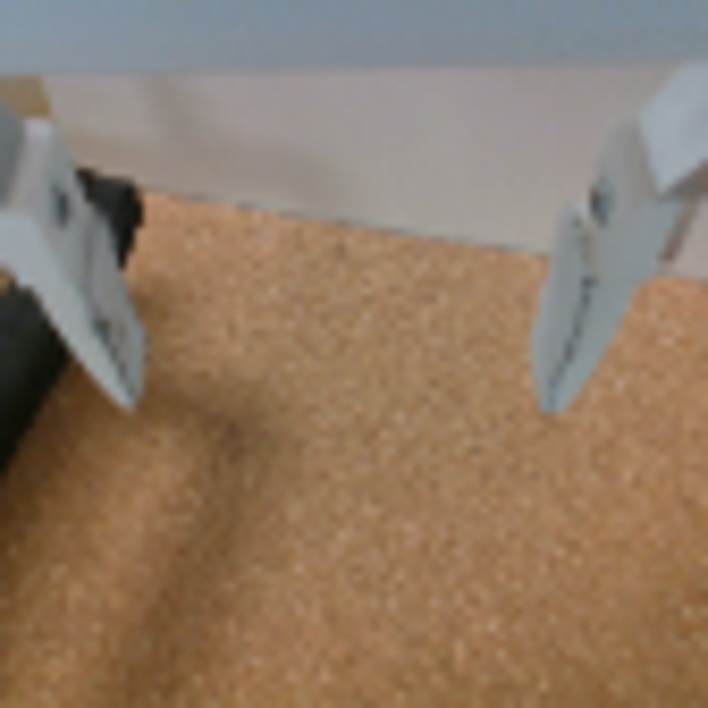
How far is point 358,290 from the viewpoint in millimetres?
515

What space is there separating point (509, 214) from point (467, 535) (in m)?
0.197

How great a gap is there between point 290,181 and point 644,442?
0.255 meters

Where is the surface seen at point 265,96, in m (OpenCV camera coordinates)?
(-0.055, -0.146, 0.500)

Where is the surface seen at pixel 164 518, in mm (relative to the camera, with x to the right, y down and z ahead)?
(-96, 79, 430)

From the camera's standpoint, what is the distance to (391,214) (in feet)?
1.762

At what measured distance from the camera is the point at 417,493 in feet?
1.428

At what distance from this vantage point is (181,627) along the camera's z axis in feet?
1.301

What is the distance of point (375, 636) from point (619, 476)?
0.475ft

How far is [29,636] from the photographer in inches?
15.61

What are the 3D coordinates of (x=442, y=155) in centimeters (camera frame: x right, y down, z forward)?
(4.5, -11.2, 49.9)

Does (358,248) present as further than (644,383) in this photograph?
Yes

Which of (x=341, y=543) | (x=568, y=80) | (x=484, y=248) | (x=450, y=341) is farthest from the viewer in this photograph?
(x=484, y=248)

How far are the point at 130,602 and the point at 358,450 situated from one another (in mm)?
129

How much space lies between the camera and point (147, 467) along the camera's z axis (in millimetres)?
447

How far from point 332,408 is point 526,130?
0.181m

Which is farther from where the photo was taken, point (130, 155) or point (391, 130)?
point (130, 155)

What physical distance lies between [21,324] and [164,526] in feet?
0.379

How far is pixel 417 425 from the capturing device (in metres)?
0.459

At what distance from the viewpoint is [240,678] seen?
383 millimetres

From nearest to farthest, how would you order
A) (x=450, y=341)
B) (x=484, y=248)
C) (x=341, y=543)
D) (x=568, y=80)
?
1. (x=341, y=543)
2. (x=568, y=80)
3. (x=450, y=341)
4. (x=484, y=248)

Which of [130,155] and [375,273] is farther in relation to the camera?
[130,155]

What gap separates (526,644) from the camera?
0.389 meters
